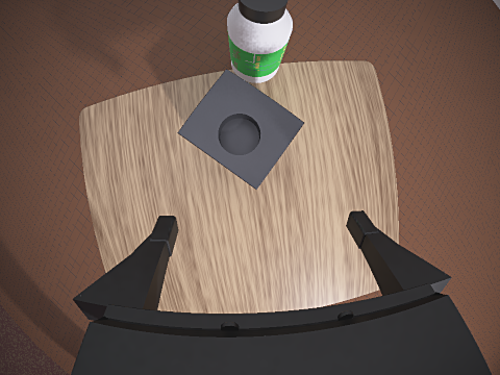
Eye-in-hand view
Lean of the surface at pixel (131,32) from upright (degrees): 90°
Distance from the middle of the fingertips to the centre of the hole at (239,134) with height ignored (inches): 2.0 inches
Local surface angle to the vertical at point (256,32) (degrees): 27°
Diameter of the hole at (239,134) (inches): 1.0 inches
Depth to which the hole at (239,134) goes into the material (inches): 0.5 inches
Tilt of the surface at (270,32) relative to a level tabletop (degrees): 63°
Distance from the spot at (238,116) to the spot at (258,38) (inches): 2.1 inches
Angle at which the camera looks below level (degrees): 86°
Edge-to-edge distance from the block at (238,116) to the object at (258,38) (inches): 0.9 inches
